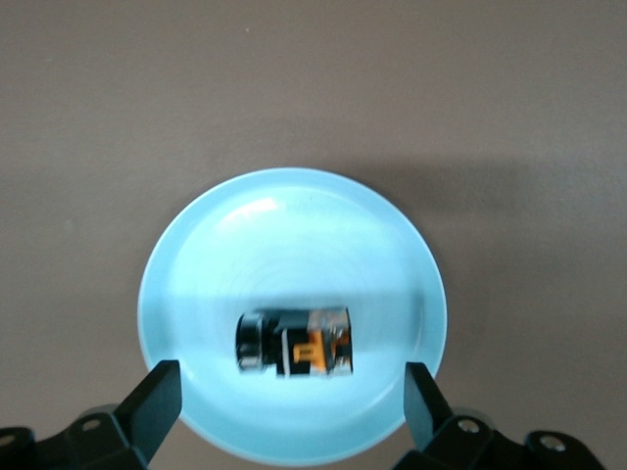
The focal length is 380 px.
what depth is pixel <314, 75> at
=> roughly 9 in
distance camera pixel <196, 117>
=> roughly 9 in
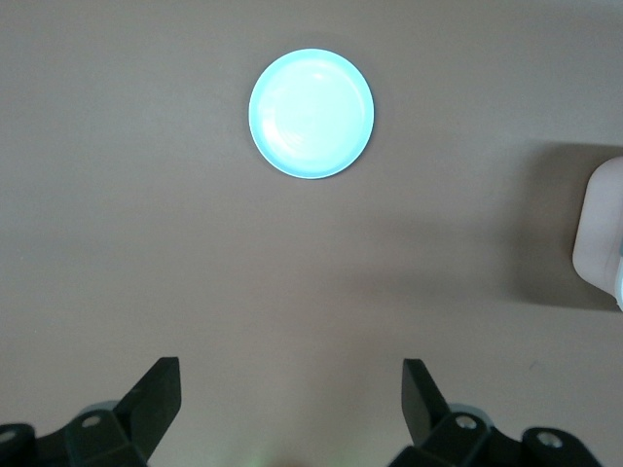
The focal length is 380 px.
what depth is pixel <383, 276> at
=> roughly 24 in
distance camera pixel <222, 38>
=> roughly 22 in
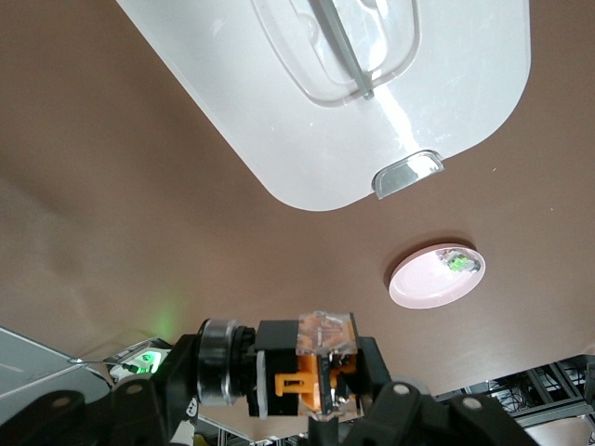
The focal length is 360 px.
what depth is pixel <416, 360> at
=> roughly 38 in
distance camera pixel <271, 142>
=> roughly 12 in
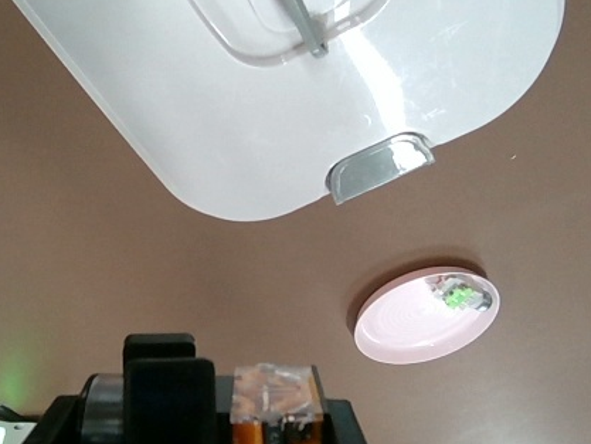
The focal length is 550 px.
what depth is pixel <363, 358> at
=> roughly 31 in
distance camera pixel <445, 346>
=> roughly 30 in
